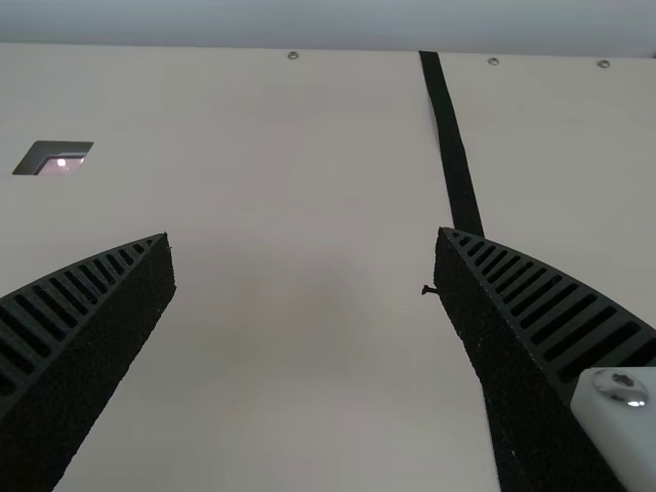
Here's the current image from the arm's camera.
Is the spot at pixel (623, 138) more than 30 centimetres from where the picture was taken? Format: JSON
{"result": true}
Can you measure the black strip seen at (454, 155) to the spot at pixel (495, 70) in centimetres? A rough figure will do. Format: JSON
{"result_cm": 18}
Tell me the distance from the viewpoint to the black strip seen at (454, 155). Use centimetres. A rough figure will do. Format: JSON
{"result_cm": 40}
Does the spot at pixel (467, 125) sit beyond the 90 centimetres mark from the camera? Format: JSON
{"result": false}
Could you estimate how far the spot at pixel (579, 68) is from the camera in centimetres? A rough figure will do. Format: JSON
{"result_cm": 50}
